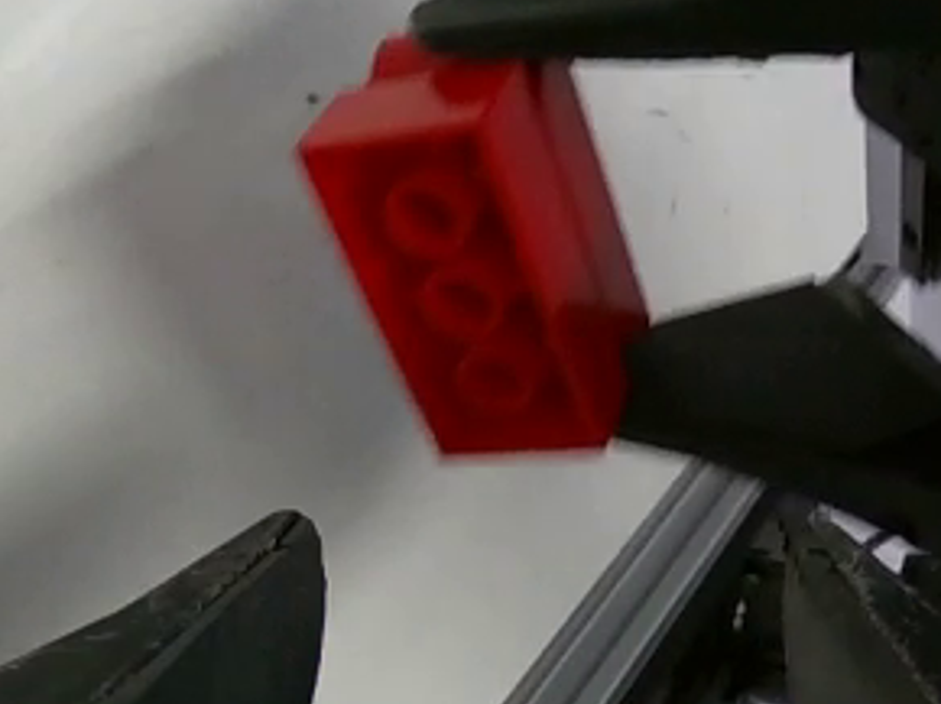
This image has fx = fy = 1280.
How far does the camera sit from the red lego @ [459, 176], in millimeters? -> 188 millimeters
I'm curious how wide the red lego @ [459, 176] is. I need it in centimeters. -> 4.5 centimeters
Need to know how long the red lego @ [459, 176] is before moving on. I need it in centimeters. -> 7.0 centimeters
